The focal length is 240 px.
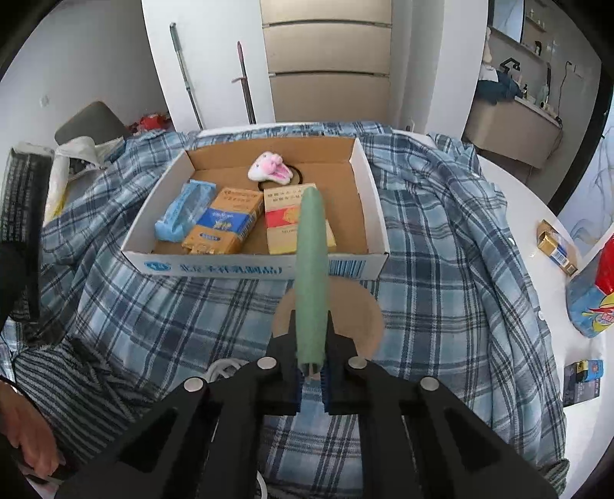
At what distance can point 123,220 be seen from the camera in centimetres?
25.2

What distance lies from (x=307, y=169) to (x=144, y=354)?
0.280 m

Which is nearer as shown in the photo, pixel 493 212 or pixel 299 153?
pixel 493 212

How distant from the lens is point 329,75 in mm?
783

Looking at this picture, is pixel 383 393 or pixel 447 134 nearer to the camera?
pixel 383 393

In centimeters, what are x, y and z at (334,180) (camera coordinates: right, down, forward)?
(3.5, -9.3, 27.6)

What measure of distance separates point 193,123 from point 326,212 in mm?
1751

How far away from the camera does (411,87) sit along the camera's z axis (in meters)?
1.054

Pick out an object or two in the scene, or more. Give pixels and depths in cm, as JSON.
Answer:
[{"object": "pink-and-white plush toy", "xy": [270, 167], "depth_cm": 25.8}, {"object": "cardboard box", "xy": [368, 215], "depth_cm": 22.0}, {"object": "blue tissue packet", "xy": [184, 215], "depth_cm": 22.3}, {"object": "orange-and-blue pack", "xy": [222, 222], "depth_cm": 21.7}, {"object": "red-and-yellow pack", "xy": [282, 222], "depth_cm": 20.8}]

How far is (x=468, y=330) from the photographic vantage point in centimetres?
16.0

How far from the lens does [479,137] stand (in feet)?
3.124

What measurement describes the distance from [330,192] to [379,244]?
10.8 centimetres

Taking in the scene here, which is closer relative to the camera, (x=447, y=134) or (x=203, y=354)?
(x=203, y=354)

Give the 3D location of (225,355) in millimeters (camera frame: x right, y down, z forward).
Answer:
(-63, 77, 166)

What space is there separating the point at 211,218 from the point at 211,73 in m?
1.565

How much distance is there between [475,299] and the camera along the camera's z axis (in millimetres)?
175

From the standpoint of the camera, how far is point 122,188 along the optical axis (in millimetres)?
284

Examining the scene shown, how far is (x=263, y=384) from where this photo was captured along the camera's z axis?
2.74 inches
